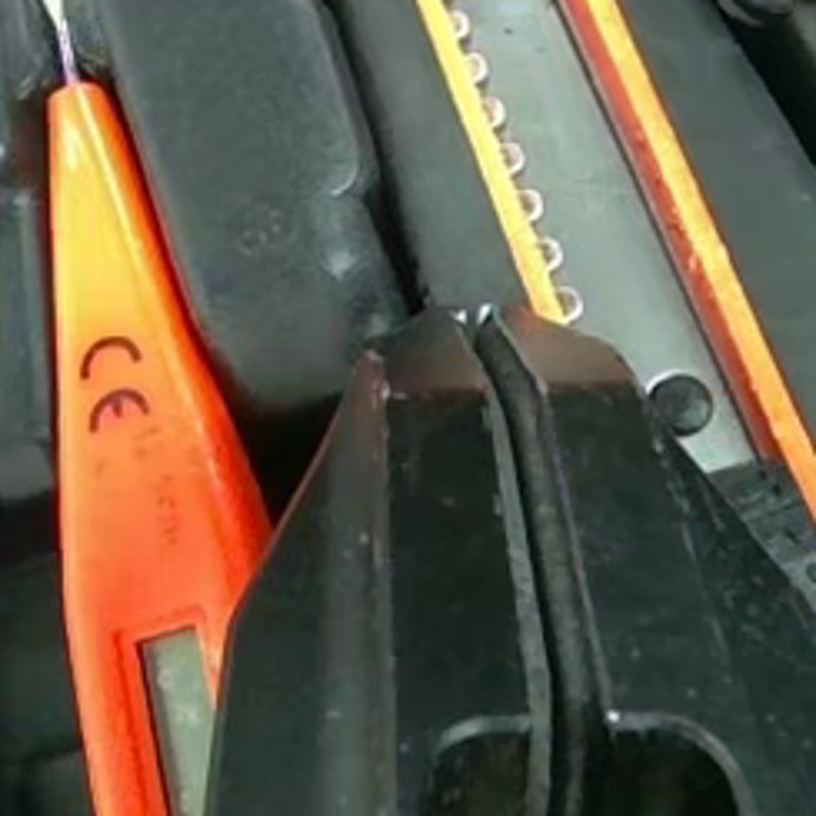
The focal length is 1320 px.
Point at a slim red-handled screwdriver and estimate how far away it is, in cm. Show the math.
Pixel: (141, 487)
Edge pixels: (58, 485), (254, 475)
Span in the image = sqrt((254 - 58)^2 + (485 - 475)^2) = 196 px
Real span ≈ 1.6 cm
Distance from the camera = focal length * real span / span in the image = 1320 * 1.6 / 196 = 10.8 cm
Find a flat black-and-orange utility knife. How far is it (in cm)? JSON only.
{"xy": [704, 221], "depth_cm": 10.9}
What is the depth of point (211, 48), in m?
0.120
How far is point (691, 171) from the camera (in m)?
0.110
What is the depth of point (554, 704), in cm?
6.1
